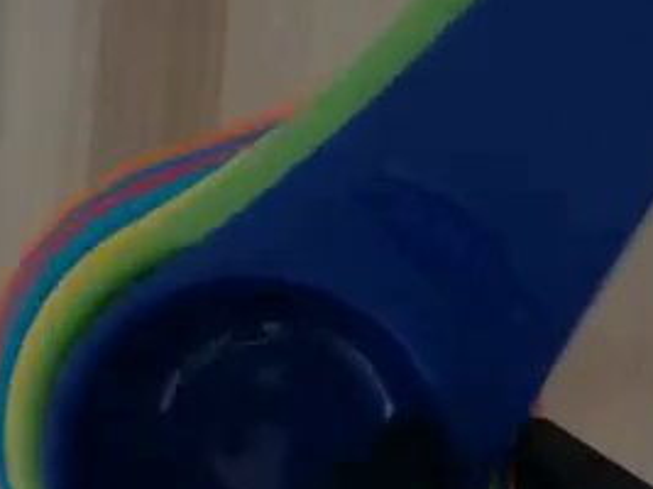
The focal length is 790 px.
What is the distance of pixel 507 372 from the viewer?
3.69 inches

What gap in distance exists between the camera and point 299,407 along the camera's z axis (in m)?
0.11

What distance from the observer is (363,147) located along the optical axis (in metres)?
0.10

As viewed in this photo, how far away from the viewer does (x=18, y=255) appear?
183mm

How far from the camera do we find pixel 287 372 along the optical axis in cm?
10.9

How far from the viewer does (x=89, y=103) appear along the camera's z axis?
18.0 centimetres

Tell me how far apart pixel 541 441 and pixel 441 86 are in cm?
4.5

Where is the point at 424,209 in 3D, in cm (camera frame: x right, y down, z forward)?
(1.2, -0.4, 9.8)

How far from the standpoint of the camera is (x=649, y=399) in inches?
6.30

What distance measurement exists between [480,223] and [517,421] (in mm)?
25

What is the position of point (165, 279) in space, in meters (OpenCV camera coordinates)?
(-0.020, 0.005, 0.103)

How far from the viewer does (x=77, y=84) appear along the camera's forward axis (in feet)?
0.59

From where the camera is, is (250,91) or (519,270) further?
(250,91)

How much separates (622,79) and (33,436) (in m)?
0.09

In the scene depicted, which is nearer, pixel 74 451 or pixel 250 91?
pixel 74 451

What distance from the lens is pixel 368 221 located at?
9.8 cm

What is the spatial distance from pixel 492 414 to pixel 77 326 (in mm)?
55

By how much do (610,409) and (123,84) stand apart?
0.411ft

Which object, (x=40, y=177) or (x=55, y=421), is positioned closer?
(x=55, y=421)

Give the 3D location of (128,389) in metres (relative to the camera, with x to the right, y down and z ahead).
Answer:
(-0.026, 0.020, 0.109)
